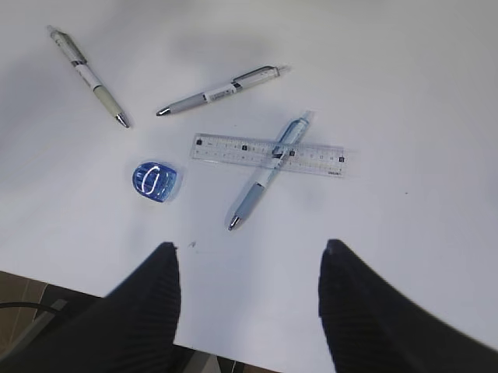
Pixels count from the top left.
Query: Can you tell me the distance from the gripper's fingers to the blue pen at (x=269, y=171) (inches)?
Result: 10.7 inches.
Query: how much to nudge the hand left or right for the ruler
Answer in inches.
Result: 1.1 inches right.
Query: left or right of the jaws: the beige pen at (x=87, y=75)
Result: Left.
Query: Check the distance from my fingertips to the grey pen at (x=217, y=91). Answer in inches.
Result: 12.0 inches.
Query: What lateral offset do the fingertips have to make up to be aligned with the blue pencil sharpener (inches)?
Result: 3.4 inches left.
